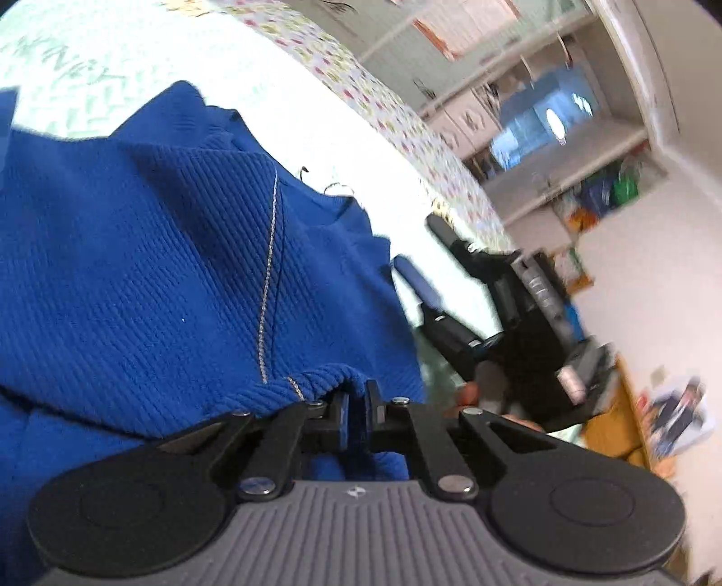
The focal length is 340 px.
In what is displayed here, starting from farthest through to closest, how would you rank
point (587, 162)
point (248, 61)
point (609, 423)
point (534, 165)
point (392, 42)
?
point (534, 165)
point (587, 162)
point (392, 42)
point (609, 423)
point (248, 61)

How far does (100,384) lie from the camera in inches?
3.38

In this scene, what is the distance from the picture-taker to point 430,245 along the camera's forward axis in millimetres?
448

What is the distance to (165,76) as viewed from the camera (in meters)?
0.20

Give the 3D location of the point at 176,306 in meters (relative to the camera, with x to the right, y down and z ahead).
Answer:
(-0.072, 0.000, 0.122)

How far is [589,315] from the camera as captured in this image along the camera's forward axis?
72.76 inches

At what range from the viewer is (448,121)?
193.4cm

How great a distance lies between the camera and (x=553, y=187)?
2.13 metres

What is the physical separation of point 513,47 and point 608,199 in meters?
1.39

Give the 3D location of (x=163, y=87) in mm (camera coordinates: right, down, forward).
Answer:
(-155, -176, 194)

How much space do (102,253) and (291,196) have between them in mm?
158

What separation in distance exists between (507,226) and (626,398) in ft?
6.25

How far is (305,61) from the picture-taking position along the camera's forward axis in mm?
521

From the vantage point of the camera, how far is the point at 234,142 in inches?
8.41

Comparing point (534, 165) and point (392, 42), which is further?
point (534, 165)

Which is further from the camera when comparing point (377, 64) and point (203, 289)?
point (377, 64)

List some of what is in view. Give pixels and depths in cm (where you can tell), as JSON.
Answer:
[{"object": "bedspread", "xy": [67, 67]}, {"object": "blue ribbed sweater", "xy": [158, 270], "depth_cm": 12.3}]

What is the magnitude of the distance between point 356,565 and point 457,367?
0.785 ft
